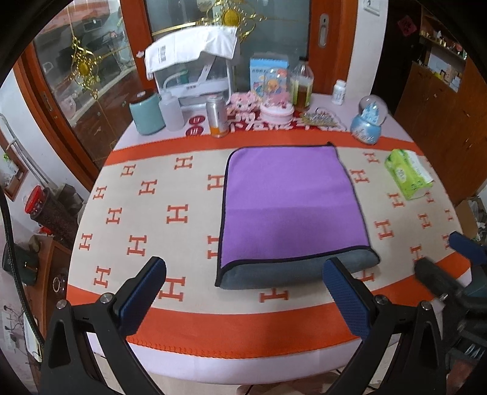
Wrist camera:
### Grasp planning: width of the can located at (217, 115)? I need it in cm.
I'd estimate 5.1 centimeters.

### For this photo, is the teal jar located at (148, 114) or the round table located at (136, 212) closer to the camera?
The round table is closer to the camera.

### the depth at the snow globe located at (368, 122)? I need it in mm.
Around 422 millimeters.

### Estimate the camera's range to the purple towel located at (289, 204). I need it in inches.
About 14.3 inches.

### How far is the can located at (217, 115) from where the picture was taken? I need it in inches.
About 17.4 inches.

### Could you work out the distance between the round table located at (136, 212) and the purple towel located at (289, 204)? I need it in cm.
~33.2 centimeters

